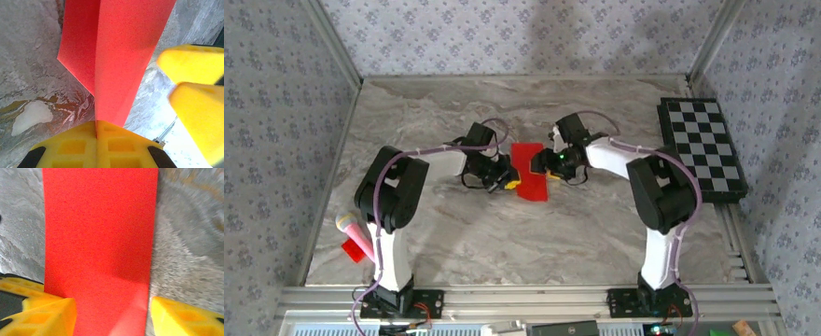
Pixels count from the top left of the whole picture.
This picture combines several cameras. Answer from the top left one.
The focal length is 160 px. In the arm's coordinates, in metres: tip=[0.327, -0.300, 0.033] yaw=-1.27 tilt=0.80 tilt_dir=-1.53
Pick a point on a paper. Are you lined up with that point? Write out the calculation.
Paper: pixel (124, 31)
Going straight down, the gripper lands at: (76, 112)
Offset right in the picture: about 0.038 m
Offset up in the picture: about 0.045 m
Picture right, in the arm's axes = (cos(yaw), sin(yaw)) = (cos(-1.27), sin(-1.27)) = (0.296, -0.955)
Picture up, in the arm's axes = (-sin(yaw), cos(yaw)) = (0.955, 0.296)
Move = offset right * picture right + offset up * picture up = 0.038 * (0.296, -0.955) + 0.045 * (0.955, 0.296) = (0.054, -0.023) m
New position = tip + move = (0.327, -0.300) + (0.054, -0.023) = (0.381, -0.323) m
Length of the move = sqrt(0.054^2 + (-0.023)^2) = 0.059 m
Lined up (within 0.02 m)? 0.059 >= 0.02, so no
